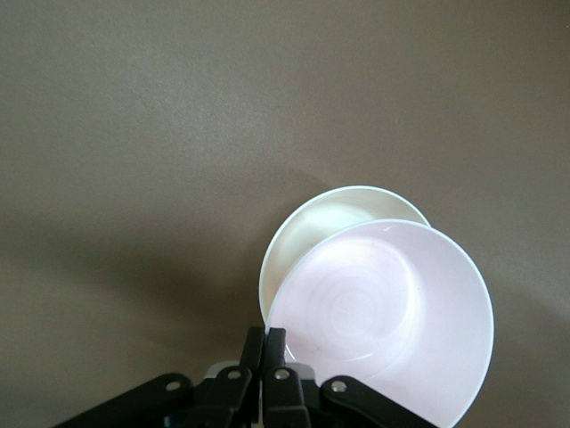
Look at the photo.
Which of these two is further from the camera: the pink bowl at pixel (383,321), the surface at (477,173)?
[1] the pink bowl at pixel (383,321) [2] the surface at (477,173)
2
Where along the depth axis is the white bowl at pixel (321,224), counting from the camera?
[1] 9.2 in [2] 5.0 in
1
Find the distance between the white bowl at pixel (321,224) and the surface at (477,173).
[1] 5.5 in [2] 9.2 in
1
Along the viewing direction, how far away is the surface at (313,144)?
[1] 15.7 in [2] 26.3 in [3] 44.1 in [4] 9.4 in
4
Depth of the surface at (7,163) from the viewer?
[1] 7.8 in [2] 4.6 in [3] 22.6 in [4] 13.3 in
1
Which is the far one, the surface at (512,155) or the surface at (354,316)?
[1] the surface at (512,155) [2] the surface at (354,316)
1
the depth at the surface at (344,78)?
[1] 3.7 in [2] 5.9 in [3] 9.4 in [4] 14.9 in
3
